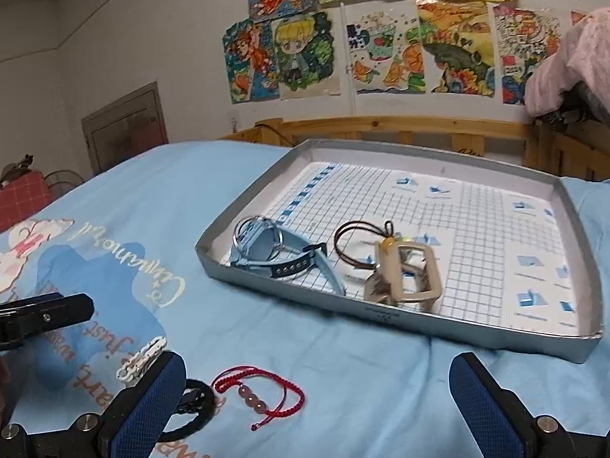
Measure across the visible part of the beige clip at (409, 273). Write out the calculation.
Actual span ~ 4.8 cm
Endpoints: (376, 268), (440, 279)
Span in pixels = sqrt((440 - 376)**2 + (279 - 268)**2) = 65 px
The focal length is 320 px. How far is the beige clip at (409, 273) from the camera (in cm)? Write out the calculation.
Distance = focal length * actual span / span in pixels = 320 * 4.8 / 65 = 23.6 cm
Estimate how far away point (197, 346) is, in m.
0.231
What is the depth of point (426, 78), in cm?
93.4
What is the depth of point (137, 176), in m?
0.423
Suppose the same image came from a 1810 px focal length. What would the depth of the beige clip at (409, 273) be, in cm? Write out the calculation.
Distance = focal length * actual span / span in pixels = 1810 * 4.8 / 65 = 133.7 cm
